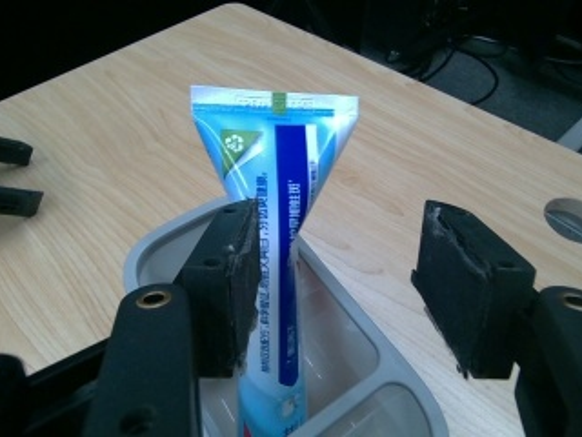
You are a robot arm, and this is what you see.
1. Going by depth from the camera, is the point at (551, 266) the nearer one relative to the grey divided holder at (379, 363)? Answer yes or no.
no
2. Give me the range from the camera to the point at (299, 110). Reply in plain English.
Its depth is about 0.14 metres.
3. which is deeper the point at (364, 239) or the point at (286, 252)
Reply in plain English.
The point at (364, 239) is the more distant one.
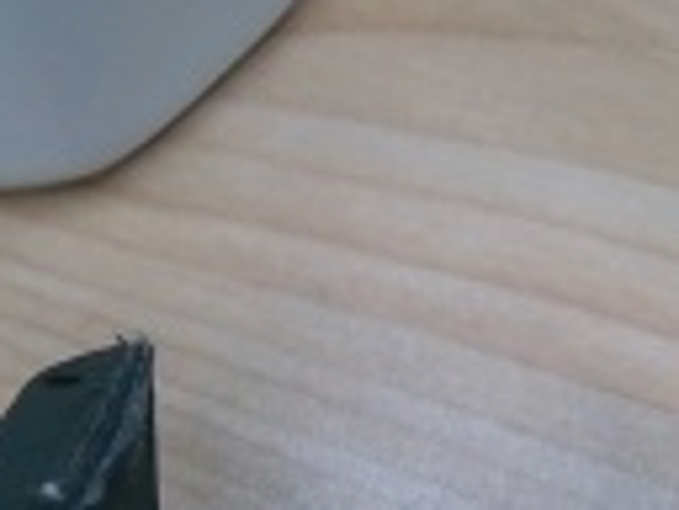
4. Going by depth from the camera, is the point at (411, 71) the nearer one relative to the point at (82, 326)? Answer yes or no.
no
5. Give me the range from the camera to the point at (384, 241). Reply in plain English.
Its depth is about 0.14 metres.
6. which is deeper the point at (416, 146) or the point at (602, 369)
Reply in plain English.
The point at (416, 146) is the more distant one.
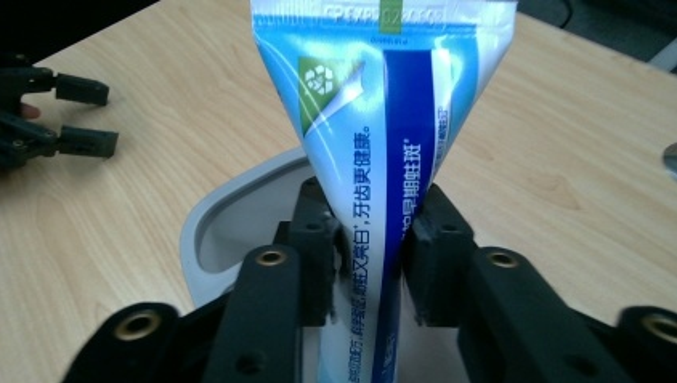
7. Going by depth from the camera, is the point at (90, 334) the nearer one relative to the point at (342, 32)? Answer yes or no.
no
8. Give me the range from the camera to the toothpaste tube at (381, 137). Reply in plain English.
Its depth is about 0.08 metres.
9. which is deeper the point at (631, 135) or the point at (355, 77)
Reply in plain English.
The point at (631, 135) is the more distant one.
